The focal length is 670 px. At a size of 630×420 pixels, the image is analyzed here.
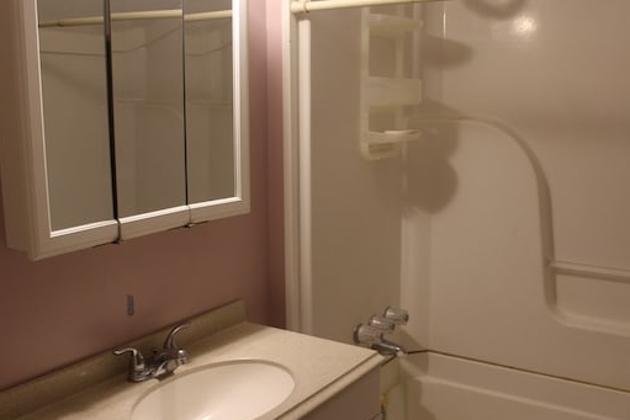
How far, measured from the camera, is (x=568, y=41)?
7.36 feet

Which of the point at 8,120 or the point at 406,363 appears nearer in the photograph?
the point at 8,120

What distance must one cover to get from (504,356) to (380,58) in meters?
1.18

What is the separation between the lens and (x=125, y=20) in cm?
145

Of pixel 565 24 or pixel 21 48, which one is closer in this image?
pixel 21 48

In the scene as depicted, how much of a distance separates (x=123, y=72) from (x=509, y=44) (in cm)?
144

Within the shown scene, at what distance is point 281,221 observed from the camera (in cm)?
198

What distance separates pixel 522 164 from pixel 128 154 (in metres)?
1.42

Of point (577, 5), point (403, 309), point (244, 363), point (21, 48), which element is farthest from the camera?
point (403, 309)

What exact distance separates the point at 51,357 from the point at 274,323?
78 cm

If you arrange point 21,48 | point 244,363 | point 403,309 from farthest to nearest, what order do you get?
point 403,309 > point 244,363 > point 21,48

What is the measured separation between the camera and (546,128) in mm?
2309

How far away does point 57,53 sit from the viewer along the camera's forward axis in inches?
51.3

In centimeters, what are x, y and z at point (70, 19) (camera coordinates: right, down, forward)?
(-48, -37, 133)

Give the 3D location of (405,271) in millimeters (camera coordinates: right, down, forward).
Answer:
(353, 242, 2595)

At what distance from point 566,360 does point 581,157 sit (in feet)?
2.36

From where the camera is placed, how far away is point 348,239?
2.17m

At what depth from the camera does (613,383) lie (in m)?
2.26

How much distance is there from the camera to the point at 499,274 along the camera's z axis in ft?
7.95

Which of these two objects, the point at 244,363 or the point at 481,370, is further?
the point at 481,370

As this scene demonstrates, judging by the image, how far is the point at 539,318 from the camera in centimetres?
236

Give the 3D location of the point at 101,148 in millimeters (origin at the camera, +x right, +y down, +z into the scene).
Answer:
(-446, -129, 1417)

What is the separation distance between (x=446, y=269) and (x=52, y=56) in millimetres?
1679
